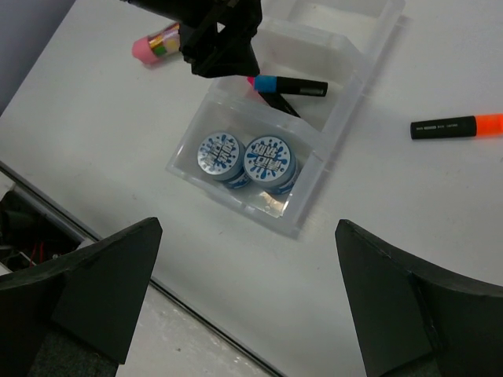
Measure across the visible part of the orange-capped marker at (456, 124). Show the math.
Physical span: about 2.6 cm
Endpoints: (456, 117), (457, 138)
Apparent span = sqrt((457 - 456)^2 + (138 - 117)^2) = 21 px
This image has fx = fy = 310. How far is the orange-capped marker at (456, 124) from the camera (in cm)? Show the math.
Depth = focal length * physical span / apparent span = 310 * 2.6 / 21 = 38.4 cm
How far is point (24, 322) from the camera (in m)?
0.066
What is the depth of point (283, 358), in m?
0.391
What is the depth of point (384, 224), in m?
0.396
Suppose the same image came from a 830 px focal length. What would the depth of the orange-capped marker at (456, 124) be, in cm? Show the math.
Depth = focal length * physical span / apparent span = 830 * 2.6 / 21 = 102.8 cm
